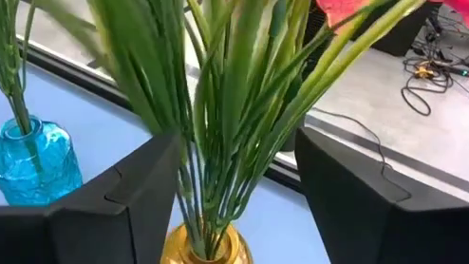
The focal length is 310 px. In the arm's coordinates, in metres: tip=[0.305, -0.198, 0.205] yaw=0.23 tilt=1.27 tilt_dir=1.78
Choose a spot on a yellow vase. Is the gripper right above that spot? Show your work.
Yellow vase: at (237, 246)
Spot straight below the gripper: (223, 250)
Gap right in the picture ≈ 0.008 m
Gap up in the picture ≈ 0.005 m
Picture right, in the arm's axes = (cos(yaw), sin(yaw)) = (cos(0.23), sin(0.23)) = (0.974, 0.228)
Picture up, in the arm's axes = (-sin(yaw), cos(yaw)) = (-0.228, 0.974)
Move = gap right × picture right + gap up × picture up = 0.008 × (0.974, 0.228) + 0.005 × (-0.228, 0.974) = (0.007, 0.007) m
Target = tip + move = (0.305, -0.198) + (0.007, 0.007) = (0.312, -0.191) m
Distance to move = √(0.007² + 0.007²) = 0.010 m
Lined up (within 0.02 m)? 0.010 < 0.02, so yes
